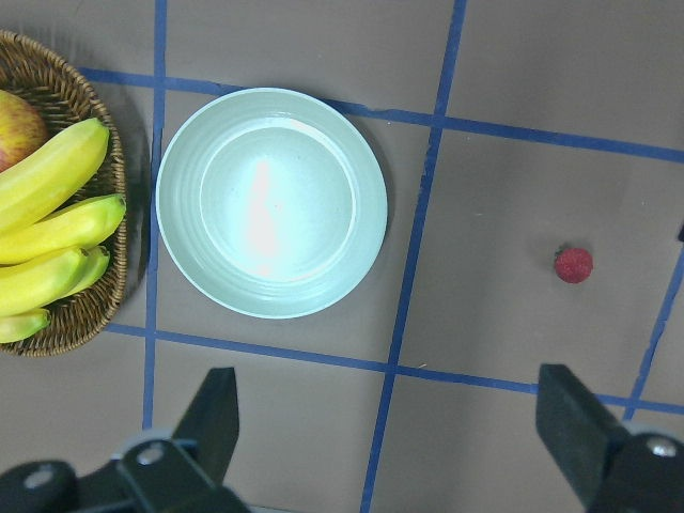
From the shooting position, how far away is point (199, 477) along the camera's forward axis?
0.090m

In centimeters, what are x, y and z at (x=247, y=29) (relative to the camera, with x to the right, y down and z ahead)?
(-8.4, -18.5, 40.9)

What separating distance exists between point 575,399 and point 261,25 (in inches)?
15.13

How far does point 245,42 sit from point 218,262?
0.189 m

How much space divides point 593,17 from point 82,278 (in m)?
0.461

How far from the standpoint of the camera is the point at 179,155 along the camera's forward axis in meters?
0.418

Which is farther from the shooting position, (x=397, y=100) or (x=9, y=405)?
(x=9, y=405)

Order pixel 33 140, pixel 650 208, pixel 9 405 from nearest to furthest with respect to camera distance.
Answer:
1. pixel 33 140
2. pixel 650 208
3. pixel 9 405

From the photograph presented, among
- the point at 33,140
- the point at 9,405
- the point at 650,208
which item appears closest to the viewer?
the point at 33,140

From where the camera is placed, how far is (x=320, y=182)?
1.426 feet

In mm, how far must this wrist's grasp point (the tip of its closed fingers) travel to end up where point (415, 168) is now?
301

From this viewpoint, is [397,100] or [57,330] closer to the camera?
[397,100]

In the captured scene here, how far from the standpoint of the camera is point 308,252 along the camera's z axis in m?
0.451

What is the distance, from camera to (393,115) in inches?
16.63

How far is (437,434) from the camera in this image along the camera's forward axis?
0.509 meters

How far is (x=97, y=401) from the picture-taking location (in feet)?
1.689

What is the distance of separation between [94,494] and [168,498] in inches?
1.00

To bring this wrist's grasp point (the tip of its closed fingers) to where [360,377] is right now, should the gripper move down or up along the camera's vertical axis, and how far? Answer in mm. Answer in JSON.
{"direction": "down", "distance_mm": 83}

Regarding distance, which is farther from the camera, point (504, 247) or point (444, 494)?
point (444, 494)

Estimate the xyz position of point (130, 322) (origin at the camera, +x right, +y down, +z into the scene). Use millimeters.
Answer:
(-214, 66, 487)

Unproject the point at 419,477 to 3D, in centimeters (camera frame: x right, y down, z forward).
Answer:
(7.3, 23.3, 52.5)

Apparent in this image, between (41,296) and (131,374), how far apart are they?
0.455 ft

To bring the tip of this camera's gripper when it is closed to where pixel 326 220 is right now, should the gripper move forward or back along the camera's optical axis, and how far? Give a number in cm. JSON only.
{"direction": "forward", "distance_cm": 28.4}

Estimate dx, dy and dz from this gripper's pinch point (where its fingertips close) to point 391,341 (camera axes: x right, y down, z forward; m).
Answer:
(0.028, 0.045, 0.322)

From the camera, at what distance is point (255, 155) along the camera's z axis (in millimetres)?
430

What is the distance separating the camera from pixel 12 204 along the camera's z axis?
0.372m

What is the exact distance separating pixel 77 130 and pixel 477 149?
0.319 m
